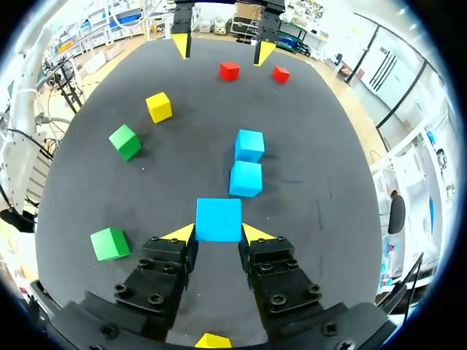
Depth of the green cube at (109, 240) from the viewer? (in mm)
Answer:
107 mm
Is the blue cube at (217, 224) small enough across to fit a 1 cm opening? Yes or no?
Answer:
no
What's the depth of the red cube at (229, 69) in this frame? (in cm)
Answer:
25.4 cm
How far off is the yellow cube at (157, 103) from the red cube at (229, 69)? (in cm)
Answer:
16.0 cm
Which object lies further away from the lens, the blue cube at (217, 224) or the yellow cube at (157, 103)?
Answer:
the yellow cube
